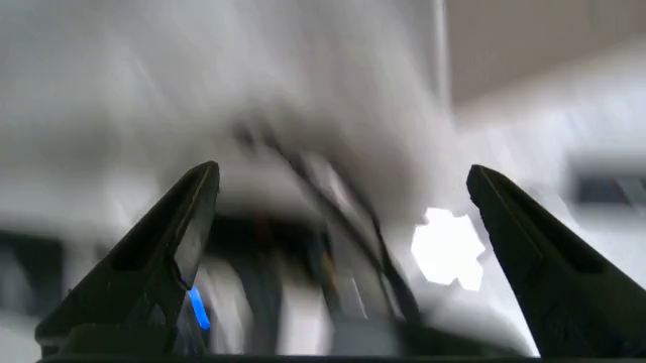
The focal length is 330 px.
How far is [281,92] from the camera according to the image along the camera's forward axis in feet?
2.784

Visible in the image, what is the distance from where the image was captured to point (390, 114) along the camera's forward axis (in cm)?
80.7

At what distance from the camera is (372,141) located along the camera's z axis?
820 millimetres

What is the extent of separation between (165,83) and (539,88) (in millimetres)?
938

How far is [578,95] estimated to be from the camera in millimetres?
725

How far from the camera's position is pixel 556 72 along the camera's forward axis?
72.9cm

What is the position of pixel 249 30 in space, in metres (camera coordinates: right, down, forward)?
(-0.186, -0.386, 0.848)

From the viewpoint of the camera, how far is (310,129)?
845mm

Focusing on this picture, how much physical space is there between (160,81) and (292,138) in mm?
407

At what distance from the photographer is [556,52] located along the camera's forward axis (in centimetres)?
73.1

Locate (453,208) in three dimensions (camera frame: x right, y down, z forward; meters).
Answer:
(0.312, 0.066, 0.781)

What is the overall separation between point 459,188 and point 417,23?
397 mm

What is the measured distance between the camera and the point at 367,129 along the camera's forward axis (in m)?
0.819

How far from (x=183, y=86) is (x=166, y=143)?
0.539ft

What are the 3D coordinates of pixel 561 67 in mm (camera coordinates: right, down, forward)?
(533, -253, 728)

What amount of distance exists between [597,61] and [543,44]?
0.120 m

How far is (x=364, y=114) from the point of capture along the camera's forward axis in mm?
817

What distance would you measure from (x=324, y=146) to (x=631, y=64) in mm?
697
